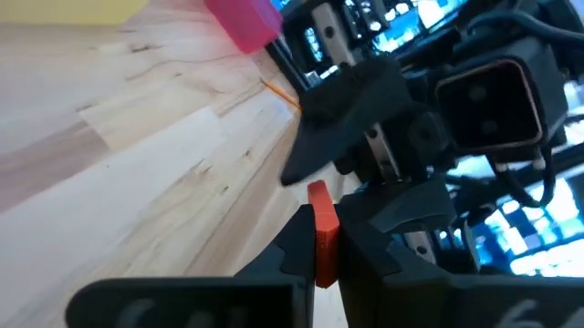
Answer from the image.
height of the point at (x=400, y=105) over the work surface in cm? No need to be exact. 18
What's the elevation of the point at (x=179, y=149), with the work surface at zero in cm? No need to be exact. 0
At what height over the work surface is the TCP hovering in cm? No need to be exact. 14
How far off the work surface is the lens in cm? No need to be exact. 19
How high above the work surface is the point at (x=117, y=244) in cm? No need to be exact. 0
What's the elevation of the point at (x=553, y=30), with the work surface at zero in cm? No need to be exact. 27
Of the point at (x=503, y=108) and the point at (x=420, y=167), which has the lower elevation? point at (x=420, y=167)
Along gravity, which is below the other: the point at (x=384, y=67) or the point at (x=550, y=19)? point at (x=384, y=67)
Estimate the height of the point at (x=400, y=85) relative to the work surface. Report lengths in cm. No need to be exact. 19
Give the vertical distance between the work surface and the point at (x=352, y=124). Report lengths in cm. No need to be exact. 16
